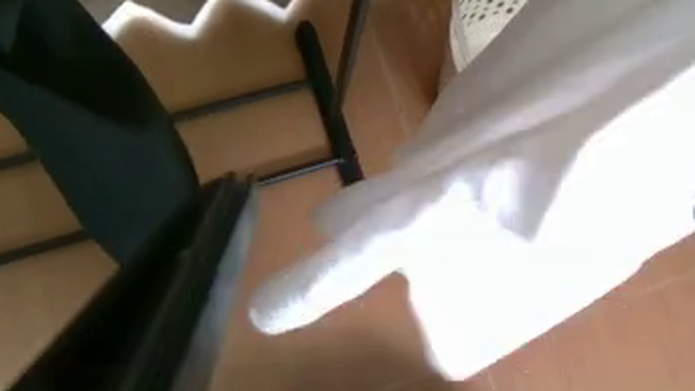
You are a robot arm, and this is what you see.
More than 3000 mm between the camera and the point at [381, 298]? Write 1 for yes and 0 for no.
0
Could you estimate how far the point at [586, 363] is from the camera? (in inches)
The point at [586, 363] sits about 50.9 in away.
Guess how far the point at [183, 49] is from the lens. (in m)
1.361 m from the camera.
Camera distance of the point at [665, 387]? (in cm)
129.4 cm or so.
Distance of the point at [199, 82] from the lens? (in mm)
It's 1350 mm away.
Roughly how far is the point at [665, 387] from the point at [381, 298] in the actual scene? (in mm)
Around 625 mm, point to point.
